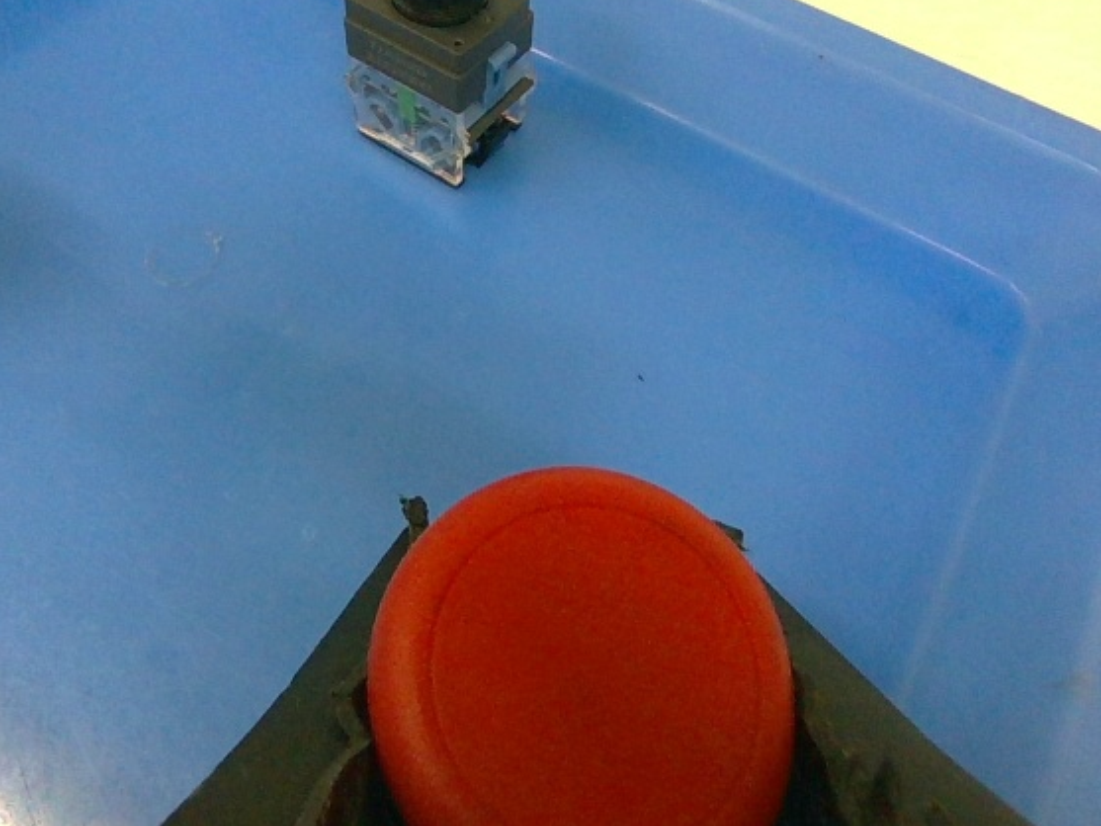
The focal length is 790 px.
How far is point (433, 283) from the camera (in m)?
0.185
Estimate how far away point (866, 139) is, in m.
0.189
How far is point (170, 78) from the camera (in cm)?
21.4
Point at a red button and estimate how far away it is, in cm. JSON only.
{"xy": [580, 655], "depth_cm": 7.0}
